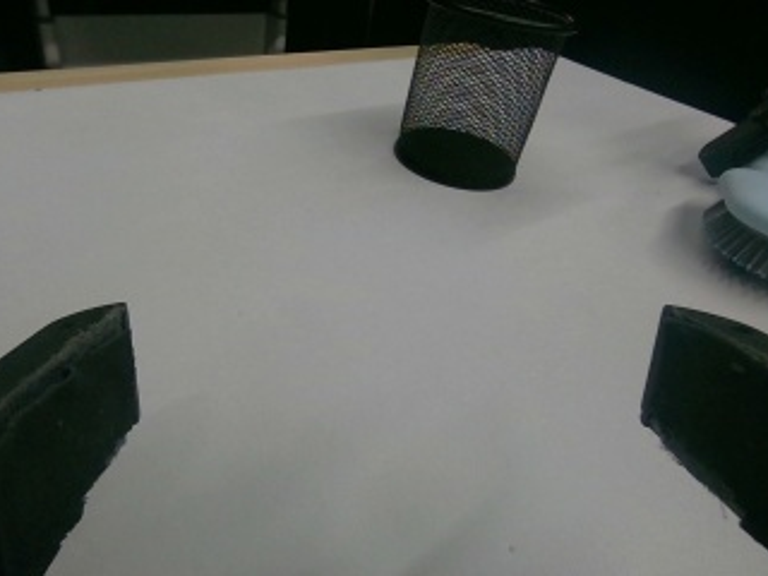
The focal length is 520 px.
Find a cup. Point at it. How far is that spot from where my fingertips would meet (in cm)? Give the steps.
Where the fingertips would meet: at (387, 322), depth ≈ 11.4 cm
Cup: at (493, 42), depth ≈ 27.5 cm
Forward = object depth - fingertip depth = 27.5 - 11.4 = 16.1 cm
Right of the fingertips ≈ 7.0 cm
Down from the fingertips ≈ -13.8 cm
Straight-line distance = √(forward² + right² + down²) = √(16.1² + 7.0² + (-13.8)²) = 22.3 cm
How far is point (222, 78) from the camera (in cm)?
40.8
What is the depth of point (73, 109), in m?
0.328
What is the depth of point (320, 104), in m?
0.399
